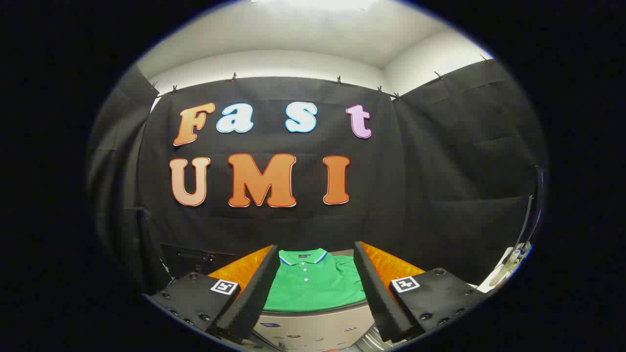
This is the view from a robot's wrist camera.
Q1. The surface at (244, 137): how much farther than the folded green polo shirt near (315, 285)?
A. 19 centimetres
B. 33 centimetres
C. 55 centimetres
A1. C.

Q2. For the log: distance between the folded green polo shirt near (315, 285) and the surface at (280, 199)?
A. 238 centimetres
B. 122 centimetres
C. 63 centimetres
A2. C.

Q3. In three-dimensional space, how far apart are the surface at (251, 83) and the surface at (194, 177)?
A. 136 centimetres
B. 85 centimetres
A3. B.

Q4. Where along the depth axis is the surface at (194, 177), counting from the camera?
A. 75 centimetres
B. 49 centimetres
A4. A.

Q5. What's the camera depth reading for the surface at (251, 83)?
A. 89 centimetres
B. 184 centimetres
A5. A.

